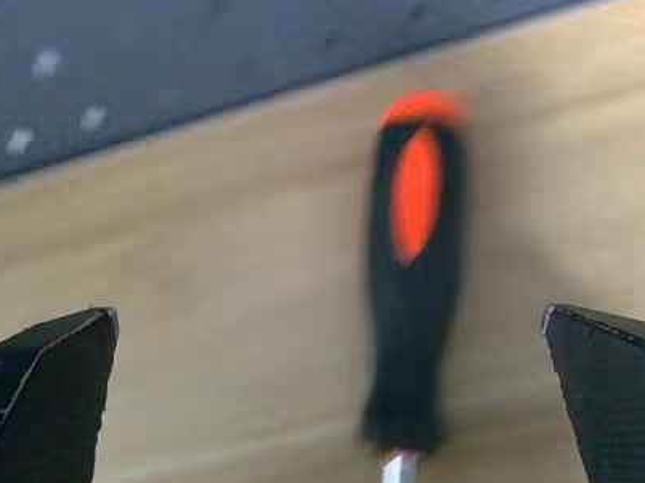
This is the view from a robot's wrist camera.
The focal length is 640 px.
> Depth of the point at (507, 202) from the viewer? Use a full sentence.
The estimated depth of the point at (507, 202) from the camera is 15.5 centimeters.
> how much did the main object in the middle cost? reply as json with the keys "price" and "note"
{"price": null, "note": "can't tell the price from the photo"}
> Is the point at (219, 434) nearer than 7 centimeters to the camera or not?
no
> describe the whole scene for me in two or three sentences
a screwdriver with a black and orange handle lies on a light wood-grain surface, with its metal shaft running out of the bottom of the view. a dark grey item with a few pale marks fills the top left, and the two dark gripper fingers show at the lower left and right. the picture is fairly blurry.
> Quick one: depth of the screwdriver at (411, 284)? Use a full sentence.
From the lens, the screwdriver at (411, 284) is about 14.5 centimeters away.
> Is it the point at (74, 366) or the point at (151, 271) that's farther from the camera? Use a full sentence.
When the point at (74, 366) and the point at (151, 271) are compared by camera distance, the farther is the point at (151, 271).
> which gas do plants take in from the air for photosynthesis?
carbon dioxide
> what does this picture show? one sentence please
it's a blurry close-up of a black and orange screwdriver on a light wooden-looking surface, seen between two dark gripper fingers.
